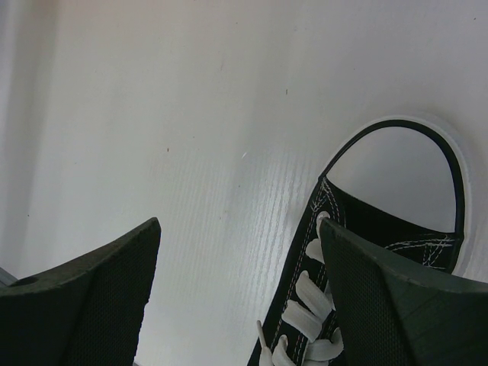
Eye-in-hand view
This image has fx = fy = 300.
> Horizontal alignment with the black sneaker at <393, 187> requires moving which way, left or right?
right
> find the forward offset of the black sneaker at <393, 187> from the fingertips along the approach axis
0.014 m
